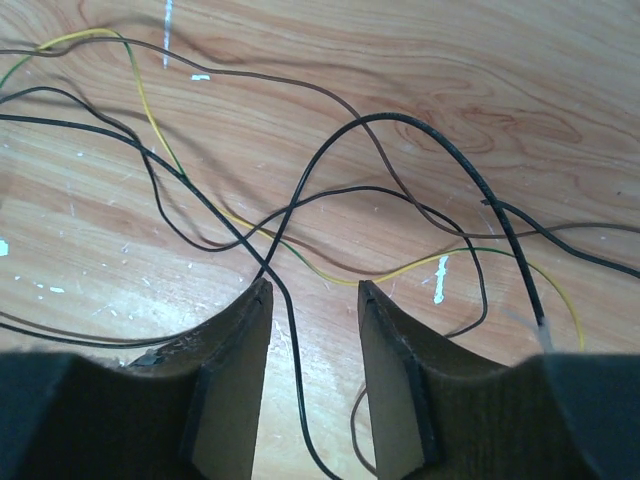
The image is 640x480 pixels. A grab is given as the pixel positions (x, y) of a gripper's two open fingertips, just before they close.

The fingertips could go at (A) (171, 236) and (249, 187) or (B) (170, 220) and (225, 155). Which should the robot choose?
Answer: B

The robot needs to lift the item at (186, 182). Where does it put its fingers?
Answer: [[179, 201], [213, 173]]

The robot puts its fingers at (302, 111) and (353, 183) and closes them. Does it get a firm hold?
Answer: Yes

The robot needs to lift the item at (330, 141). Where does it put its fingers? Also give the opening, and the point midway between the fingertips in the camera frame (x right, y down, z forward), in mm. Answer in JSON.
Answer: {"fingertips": [[309, 127], [345, 168]], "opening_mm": 26, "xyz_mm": [5, -42, 185]}

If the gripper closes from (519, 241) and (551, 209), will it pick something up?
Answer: Yes

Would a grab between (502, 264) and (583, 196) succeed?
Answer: Yes

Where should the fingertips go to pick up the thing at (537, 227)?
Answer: [[522, 251], [559, 208]]

